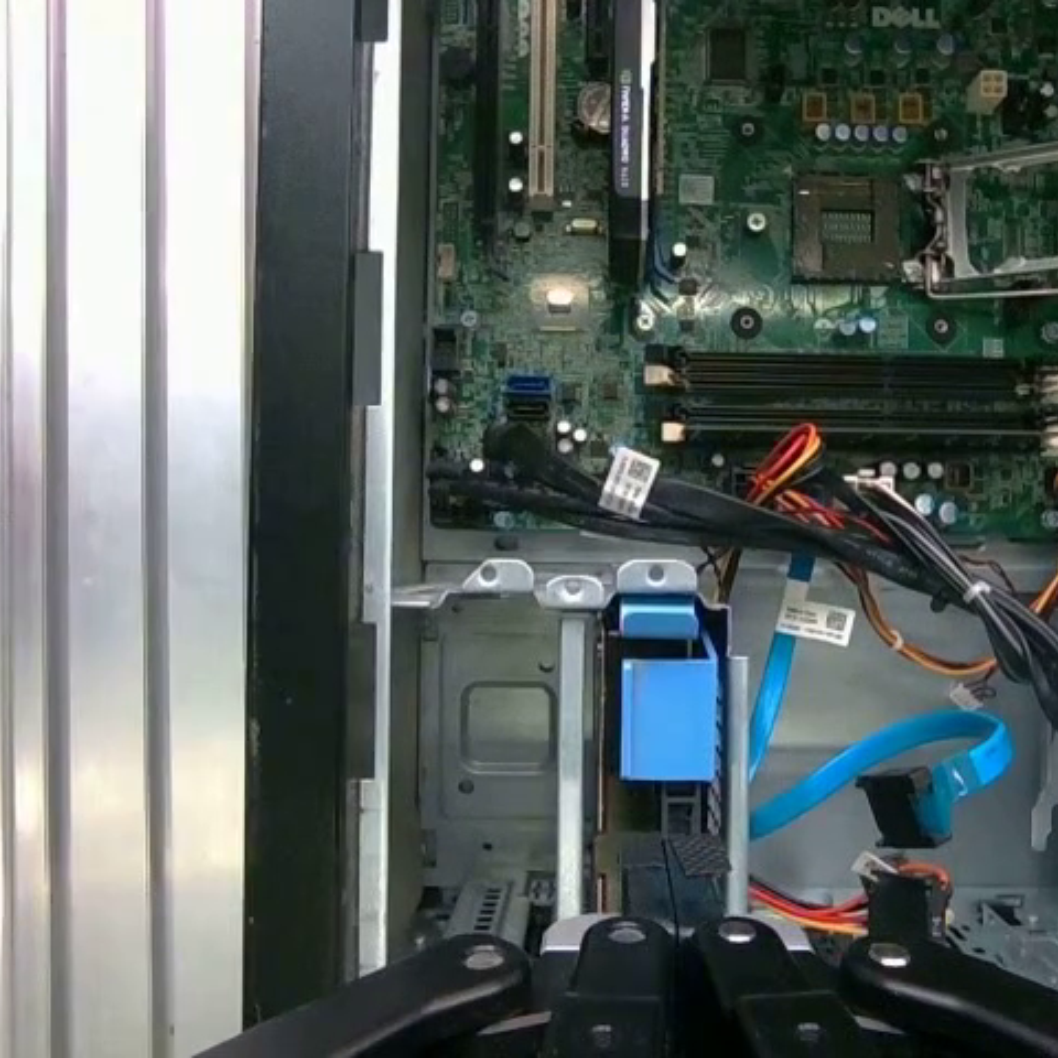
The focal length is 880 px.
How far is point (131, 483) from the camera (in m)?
0.34
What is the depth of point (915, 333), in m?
0.33
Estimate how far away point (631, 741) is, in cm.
18.9
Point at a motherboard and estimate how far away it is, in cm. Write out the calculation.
Position in the image: (691, 221)
Opposite edges: (435, 254), (1032, 269)
Size in pixels = √((1032 - 435)² + (269 - 254)²) = 597 px
Real size ≈ 22.0 cm
Depth = focal length × real size / size in pixels = 880 × 22.0 / 597 = 32.4 cm
